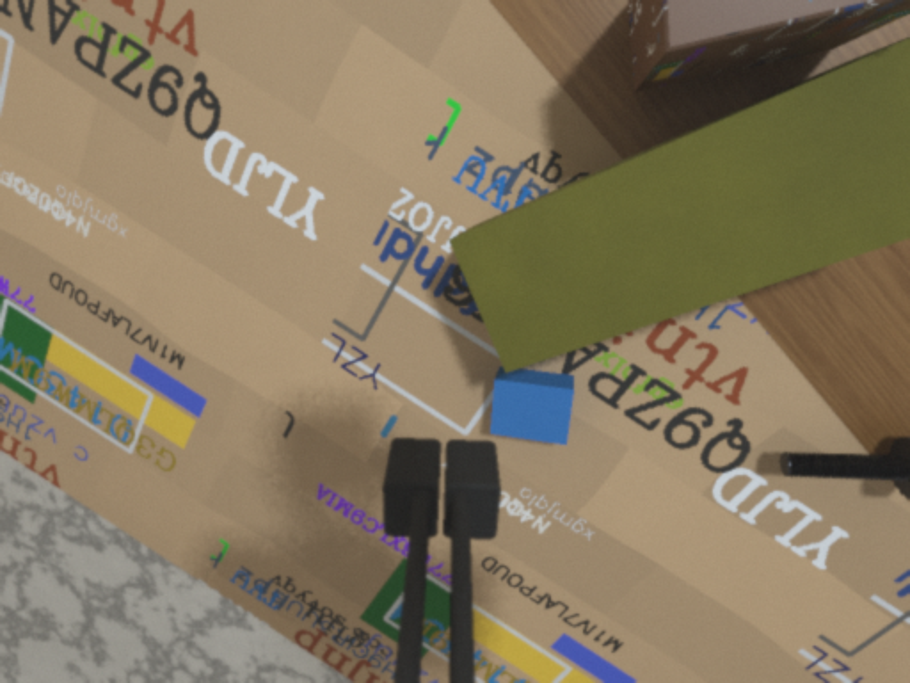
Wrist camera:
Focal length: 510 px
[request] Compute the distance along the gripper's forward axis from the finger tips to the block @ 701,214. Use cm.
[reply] 7 cm
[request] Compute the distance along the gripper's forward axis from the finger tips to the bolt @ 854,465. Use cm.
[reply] 7 cm
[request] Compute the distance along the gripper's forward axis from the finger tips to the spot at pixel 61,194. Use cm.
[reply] 17 cm
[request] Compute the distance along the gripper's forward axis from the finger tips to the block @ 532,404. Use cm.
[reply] 10 cm
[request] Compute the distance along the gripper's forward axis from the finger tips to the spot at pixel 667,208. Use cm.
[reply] 7 cm
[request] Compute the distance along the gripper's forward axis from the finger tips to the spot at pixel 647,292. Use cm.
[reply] 7 cm
